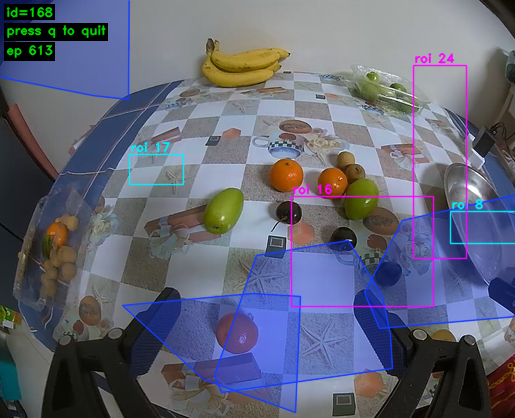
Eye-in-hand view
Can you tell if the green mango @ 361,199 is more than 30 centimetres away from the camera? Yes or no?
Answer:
No
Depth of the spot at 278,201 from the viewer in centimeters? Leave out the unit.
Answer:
24.9
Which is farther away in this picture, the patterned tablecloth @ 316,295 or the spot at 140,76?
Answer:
spot at 140,76
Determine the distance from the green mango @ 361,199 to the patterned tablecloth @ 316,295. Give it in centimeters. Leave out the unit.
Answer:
11.3
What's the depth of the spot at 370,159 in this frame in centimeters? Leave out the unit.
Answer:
28.0
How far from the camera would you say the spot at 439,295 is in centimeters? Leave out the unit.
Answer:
16.2
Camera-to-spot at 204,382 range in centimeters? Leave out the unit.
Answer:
13.9
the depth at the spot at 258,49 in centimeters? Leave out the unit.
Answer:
42.5
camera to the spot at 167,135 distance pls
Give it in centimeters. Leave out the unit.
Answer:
34.9
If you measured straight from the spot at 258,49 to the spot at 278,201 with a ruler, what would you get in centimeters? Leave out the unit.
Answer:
44.4
